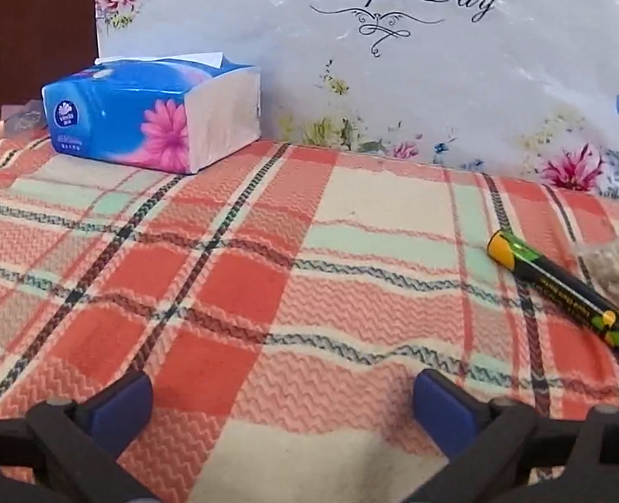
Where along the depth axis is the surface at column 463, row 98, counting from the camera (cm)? 33.6
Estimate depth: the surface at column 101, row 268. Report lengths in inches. 8.0
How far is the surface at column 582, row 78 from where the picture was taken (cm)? 30.5
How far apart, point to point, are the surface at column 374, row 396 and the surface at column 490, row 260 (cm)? 11.4
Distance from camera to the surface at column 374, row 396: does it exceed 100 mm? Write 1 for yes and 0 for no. 1
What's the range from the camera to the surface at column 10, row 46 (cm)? 38.3
